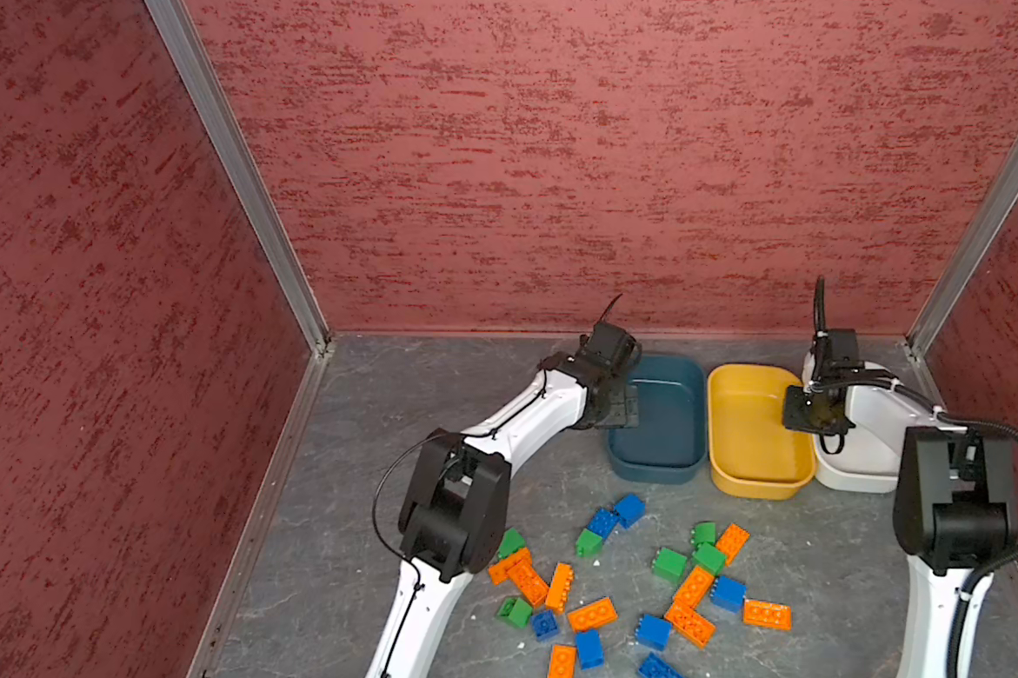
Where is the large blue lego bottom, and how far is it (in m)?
(655, 670), 0.846 m
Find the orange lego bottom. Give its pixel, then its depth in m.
(561, 665), 0.843 m
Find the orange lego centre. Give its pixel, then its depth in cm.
(584, 620), 88.3 cm
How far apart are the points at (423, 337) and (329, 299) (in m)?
0.193
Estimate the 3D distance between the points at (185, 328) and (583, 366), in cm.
56.3
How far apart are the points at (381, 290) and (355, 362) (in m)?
0.146
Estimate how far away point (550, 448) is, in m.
1.076
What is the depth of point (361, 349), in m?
1.226
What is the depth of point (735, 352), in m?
1.218
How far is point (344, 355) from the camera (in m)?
1.214
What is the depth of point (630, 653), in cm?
86.1
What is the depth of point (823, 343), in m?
0.891
